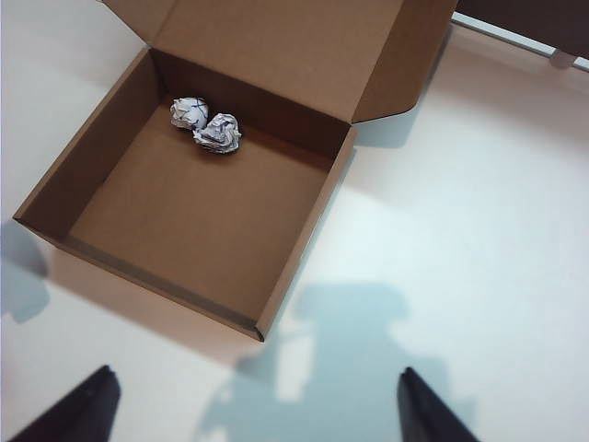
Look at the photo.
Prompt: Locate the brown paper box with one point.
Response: <111, 157>

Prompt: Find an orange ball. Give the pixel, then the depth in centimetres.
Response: not in frame

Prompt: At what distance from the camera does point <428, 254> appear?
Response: 37.5 centimeters

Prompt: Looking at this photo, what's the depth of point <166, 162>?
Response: 40.1 centimeters

